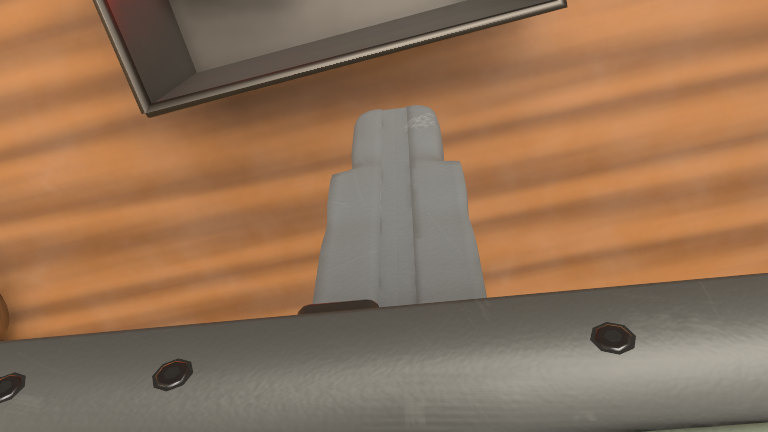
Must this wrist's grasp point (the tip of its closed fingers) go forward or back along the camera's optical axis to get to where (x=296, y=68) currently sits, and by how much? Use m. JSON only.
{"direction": "forward", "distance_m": 0.190}

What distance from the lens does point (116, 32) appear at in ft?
1.144

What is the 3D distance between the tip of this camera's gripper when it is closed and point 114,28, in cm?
25.4

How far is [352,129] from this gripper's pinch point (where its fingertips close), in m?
0.304

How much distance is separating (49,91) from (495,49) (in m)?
0.322

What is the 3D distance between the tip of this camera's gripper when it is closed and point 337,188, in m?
0.040

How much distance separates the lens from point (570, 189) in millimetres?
475

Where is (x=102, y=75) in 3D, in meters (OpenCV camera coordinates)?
(-0.202, -0.101, 0.454)

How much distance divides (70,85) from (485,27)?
1.005 ft

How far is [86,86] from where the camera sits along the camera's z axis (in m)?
0.458

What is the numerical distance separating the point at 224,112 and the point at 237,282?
0.145 meters

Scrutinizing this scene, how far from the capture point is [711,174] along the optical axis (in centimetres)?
46.4

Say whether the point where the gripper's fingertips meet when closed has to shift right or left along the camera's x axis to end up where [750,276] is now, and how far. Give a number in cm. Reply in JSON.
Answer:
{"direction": "right", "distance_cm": 4.0}

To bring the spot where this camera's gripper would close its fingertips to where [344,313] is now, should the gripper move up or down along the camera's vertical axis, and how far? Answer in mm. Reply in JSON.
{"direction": "down", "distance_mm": 31}

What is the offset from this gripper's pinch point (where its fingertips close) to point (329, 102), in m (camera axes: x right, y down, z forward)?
(-0.043, -0.063, 0.292)

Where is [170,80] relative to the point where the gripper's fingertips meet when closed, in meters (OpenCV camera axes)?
(-0.139, -0.067, 0.239)

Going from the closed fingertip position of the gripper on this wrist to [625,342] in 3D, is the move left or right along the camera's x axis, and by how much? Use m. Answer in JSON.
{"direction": "right", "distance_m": 0.022}

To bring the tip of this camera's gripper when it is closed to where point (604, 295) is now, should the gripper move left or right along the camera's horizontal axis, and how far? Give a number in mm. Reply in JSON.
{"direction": "right", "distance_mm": 22}

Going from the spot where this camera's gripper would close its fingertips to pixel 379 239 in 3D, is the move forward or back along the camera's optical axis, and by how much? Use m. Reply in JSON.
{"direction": "back", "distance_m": 0.051}

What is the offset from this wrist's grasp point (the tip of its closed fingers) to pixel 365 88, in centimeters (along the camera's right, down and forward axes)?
(-1.7, -7.2, 28.6)
